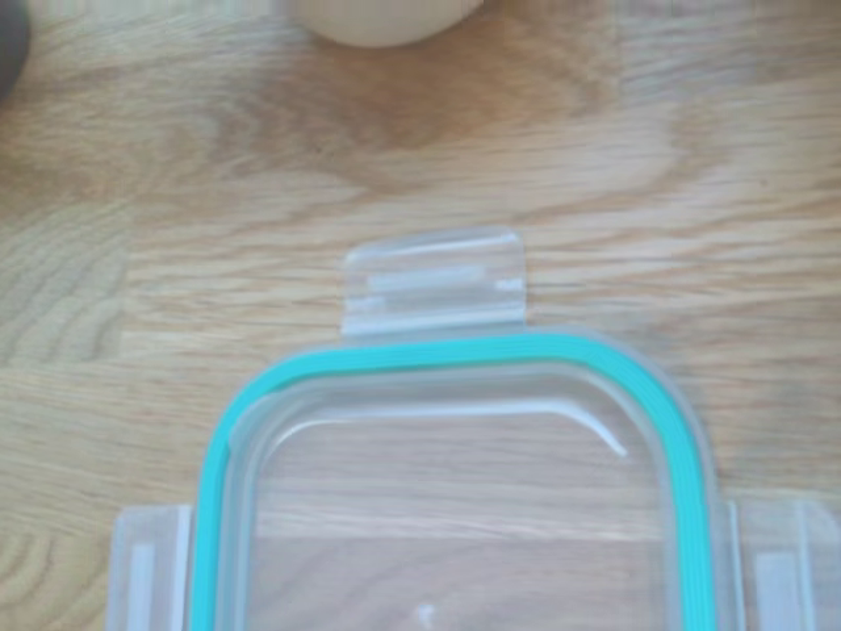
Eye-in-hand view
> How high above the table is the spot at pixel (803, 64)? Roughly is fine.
It's 0 centimeters up.
